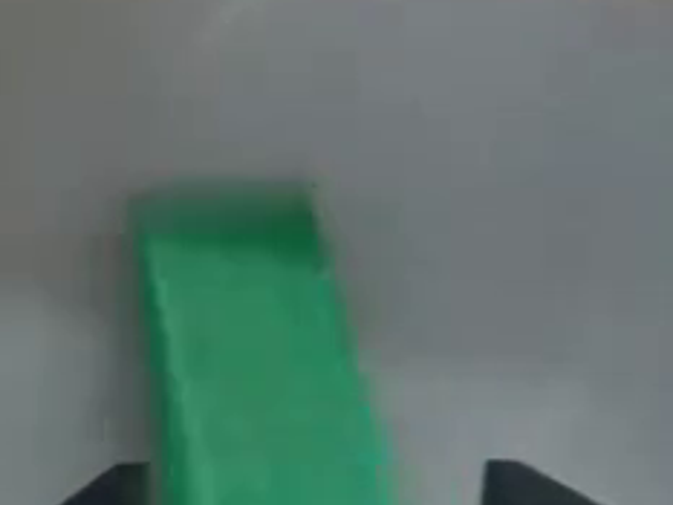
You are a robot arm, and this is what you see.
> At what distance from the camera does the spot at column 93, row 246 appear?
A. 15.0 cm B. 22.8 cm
A. 15.0 cm
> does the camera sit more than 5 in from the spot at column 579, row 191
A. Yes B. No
A. Yes
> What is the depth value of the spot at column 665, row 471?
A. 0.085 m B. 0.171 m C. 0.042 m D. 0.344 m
B. 0.171 m
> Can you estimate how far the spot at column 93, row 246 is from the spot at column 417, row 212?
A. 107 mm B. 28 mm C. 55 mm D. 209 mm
C. 55 mm
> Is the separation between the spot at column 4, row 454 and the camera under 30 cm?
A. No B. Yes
B. Yes
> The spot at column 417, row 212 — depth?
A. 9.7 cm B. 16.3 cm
B. 16.3 cm
